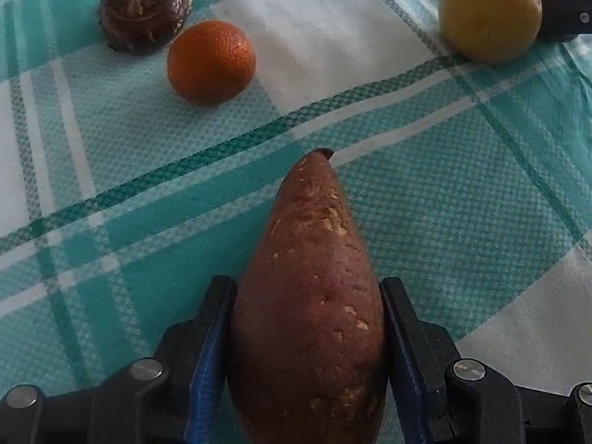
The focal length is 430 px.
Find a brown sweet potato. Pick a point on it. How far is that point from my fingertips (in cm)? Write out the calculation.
Where the fingertips would meet: pixel (302, 290), depth ≈ 13.1 cm
Brown sweet potato: pixel (312, 329), depth ≈ 8.7 cm
Forward = object depth - fingertip depth = 8.7 - 13.1 = -4.4 cm
Right of the fingertips ≈ 0.2 cm
Down from the fingertips ≈ -0.3 cm
Distance = sqrt(forward^2 + right^2 + down^2) = sqrt((-4.4)^2 + 0.2^2 + (-0.3)^2) = 4.4 cm
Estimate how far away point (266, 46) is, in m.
0.175
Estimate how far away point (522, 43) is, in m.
0.163
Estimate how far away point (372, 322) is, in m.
0.093
